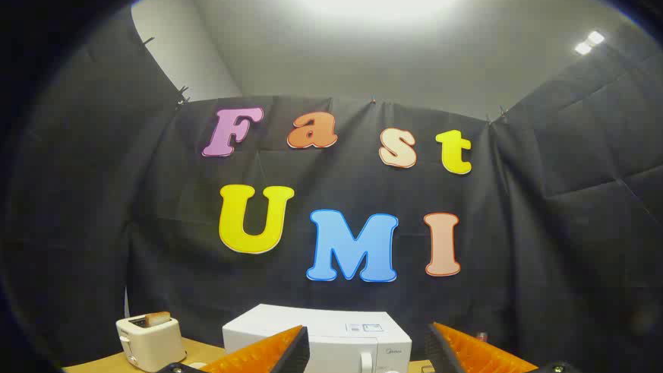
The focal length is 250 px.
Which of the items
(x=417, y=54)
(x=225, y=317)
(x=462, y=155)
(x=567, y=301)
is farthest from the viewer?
(x=417, y=54)

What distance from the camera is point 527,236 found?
2.198 ft

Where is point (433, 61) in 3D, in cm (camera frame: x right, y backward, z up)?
(74.2, -165.8, 120.6)

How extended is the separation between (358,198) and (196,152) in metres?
0.791

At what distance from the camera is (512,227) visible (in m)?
0.773

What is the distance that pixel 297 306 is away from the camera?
793 mm

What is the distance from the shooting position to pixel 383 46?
167.5cm

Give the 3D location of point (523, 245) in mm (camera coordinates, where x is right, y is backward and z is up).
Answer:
(683, -671, -214)

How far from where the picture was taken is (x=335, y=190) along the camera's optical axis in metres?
0.978

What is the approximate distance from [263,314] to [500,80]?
2343 mm

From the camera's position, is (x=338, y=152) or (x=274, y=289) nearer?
(x=274, y=289)

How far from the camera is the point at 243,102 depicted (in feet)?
3.895

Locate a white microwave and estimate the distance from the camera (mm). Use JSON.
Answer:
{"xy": [341, 361], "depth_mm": 355}

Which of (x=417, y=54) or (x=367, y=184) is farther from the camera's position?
(x=417, y=54)

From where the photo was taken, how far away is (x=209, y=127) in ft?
3.635

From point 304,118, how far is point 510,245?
1.097 metres

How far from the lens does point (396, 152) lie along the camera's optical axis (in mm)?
1054

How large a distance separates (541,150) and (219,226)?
4.242 feet

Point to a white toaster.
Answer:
(149, 342)
